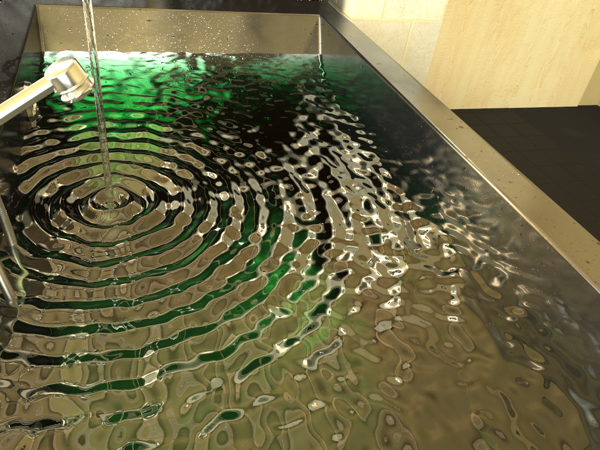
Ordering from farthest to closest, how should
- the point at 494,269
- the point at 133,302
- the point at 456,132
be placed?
1. the point at 456,132
2. the point at 494,269
3. the point at 133,302

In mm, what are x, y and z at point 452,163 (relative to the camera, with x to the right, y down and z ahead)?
(330, -117, 1128)

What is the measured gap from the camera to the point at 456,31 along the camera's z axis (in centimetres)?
285

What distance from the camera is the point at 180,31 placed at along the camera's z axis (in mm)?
1651

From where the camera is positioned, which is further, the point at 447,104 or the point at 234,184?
the point at 447,104

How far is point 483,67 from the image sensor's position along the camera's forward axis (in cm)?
305

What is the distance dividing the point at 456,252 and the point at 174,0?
1.27 meters

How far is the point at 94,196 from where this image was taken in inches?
39.2

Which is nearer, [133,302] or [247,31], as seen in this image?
[133,302]

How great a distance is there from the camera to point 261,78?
5.17 feet

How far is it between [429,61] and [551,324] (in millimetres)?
1912

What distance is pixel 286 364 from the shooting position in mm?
749

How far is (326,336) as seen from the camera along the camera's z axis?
31.5 inches

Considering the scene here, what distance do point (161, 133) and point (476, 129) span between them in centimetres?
221

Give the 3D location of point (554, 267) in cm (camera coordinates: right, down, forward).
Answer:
(43, 8, 88)

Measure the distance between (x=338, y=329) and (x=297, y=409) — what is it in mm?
156

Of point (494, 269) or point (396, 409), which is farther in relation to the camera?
point (494, 269)

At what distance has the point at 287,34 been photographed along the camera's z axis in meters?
1.76

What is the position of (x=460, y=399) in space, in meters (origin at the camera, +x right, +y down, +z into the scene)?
(0.23, 0.26, 0.74)

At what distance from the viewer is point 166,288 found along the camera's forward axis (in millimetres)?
844

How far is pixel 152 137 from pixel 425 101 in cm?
67

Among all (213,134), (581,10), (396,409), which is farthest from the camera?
(581,10)

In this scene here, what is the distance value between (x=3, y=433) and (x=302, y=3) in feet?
5.46
